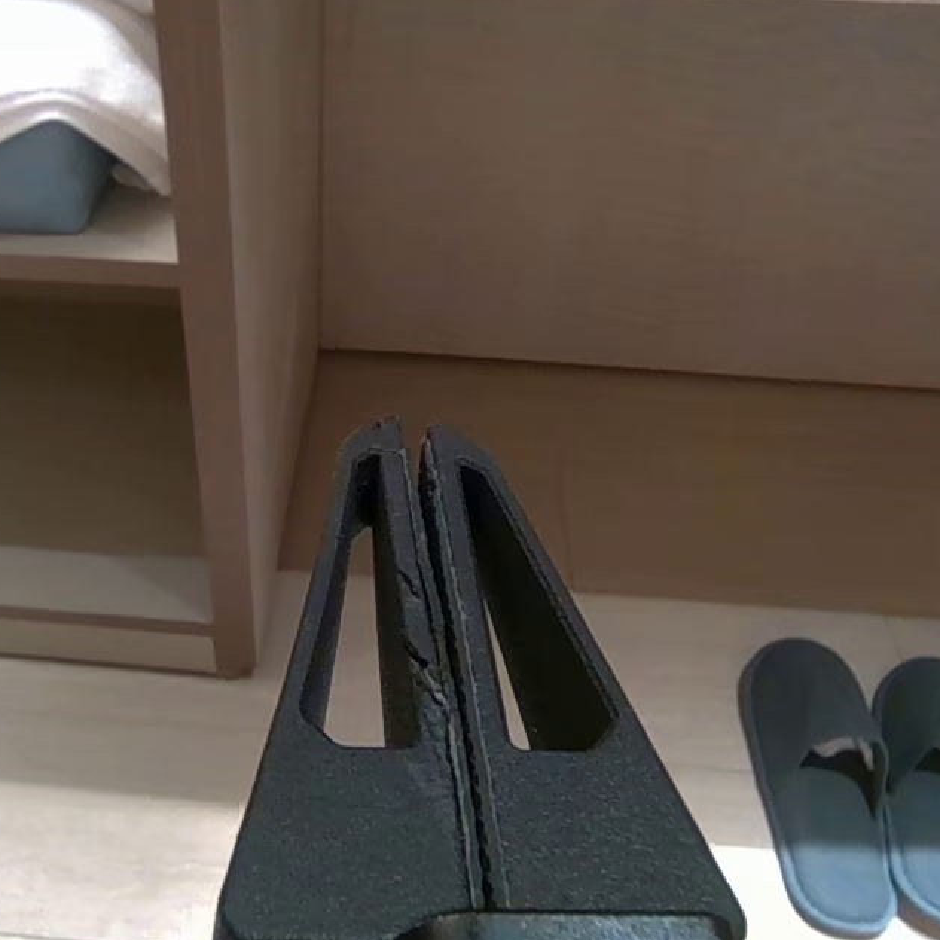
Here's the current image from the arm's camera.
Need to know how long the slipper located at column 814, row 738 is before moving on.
About 259 millimeters
